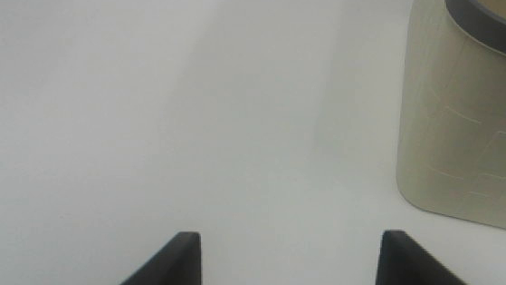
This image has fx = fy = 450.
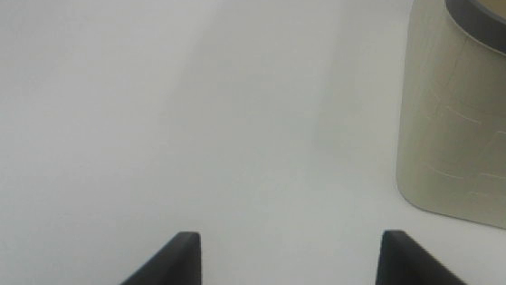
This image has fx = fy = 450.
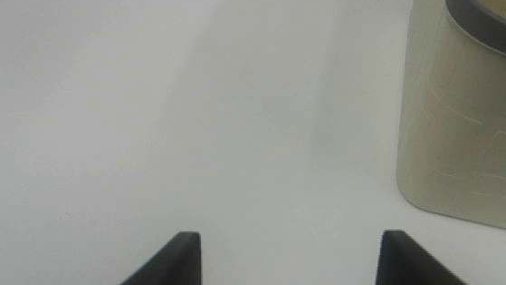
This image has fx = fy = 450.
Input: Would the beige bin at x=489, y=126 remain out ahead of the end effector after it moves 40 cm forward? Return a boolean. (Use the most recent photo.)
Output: False
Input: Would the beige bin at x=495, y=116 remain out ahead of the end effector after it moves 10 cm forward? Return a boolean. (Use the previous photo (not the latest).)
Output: True
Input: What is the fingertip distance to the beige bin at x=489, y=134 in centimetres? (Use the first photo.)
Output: Roughly 25.0 cm.
